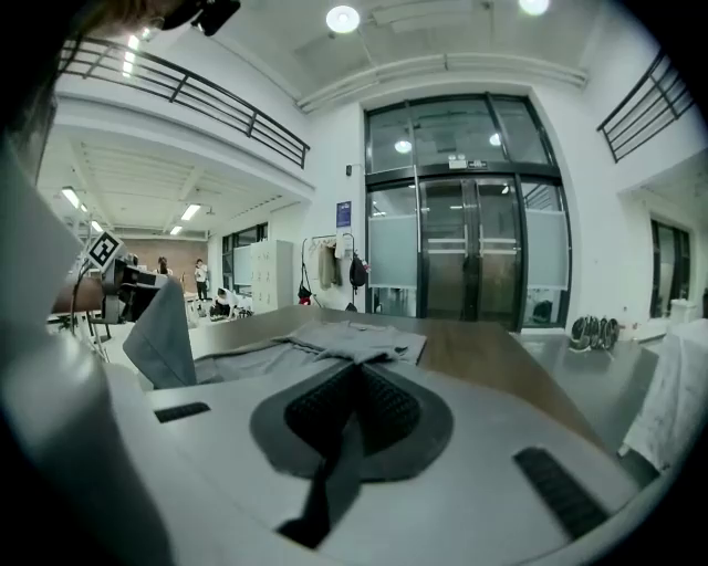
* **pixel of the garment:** <332, 342>
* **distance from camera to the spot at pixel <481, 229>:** 2.1 m.
